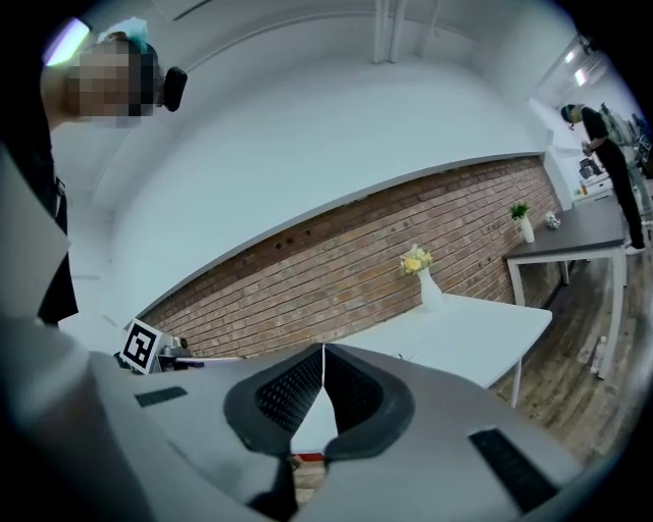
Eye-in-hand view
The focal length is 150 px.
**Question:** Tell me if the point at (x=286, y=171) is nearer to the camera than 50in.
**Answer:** yes

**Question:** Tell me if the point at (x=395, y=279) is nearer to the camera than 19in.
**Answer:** no

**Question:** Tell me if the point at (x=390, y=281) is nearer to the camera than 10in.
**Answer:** no

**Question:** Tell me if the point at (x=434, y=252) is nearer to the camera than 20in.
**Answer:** no

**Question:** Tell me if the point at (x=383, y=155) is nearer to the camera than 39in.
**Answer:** yes

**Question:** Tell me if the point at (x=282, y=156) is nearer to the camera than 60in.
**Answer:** yes

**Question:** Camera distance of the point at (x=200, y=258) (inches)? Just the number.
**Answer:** 30.4

